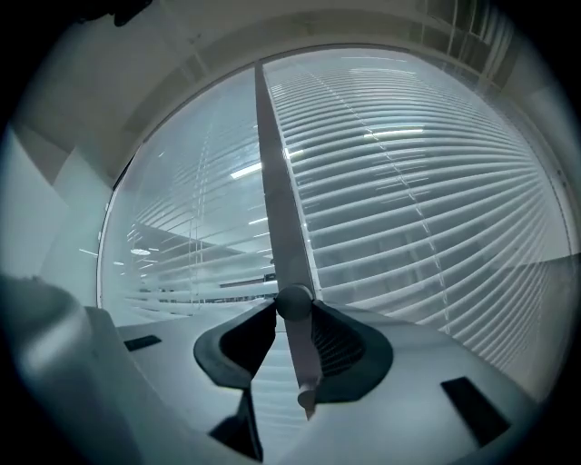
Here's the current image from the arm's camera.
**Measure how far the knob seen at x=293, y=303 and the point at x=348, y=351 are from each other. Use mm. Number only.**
57

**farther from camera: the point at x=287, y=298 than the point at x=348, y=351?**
yes

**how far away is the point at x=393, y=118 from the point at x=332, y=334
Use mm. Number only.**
333

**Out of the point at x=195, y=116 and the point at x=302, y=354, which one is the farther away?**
point at x=195, y=116

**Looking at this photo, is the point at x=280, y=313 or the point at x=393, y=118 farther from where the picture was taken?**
point at x=393, y=118

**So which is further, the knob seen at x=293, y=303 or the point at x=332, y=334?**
knob seen at x=293, y=303

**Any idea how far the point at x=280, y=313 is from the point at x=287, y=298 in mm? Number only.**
15

